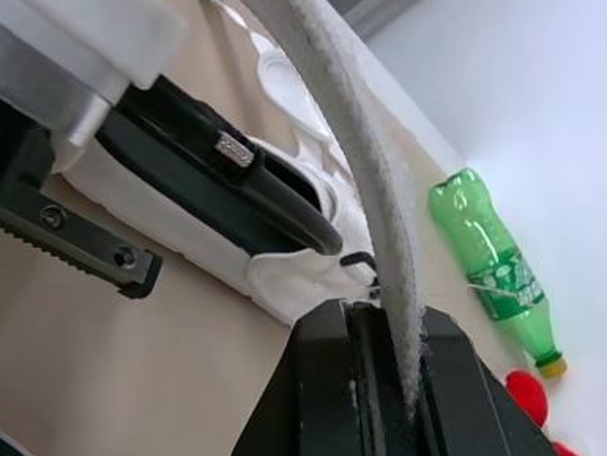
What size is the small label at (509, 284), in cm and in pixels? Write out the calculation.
True span ≈ 5.9 cm
Endpoints: (481, 301), (531, 272)
Apparent span = sqrt((531 - 481)^2 + (301 - 272)^2) = 58 px
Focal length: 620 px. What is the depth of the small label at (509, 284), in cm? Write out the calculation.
Depth = focal length * true span / apparent span = 620 * 5.9 / 58 = 63.1 cm
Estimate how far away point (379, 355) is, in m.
0.072
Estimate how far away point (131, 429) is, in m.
0.238
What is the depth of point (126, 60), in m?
0.103
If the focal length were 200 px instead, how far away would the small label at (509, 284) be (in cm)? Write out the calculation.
Depth = focal length * true span / apparent span = 200 * 5.9 / 58 = 20.3 cm
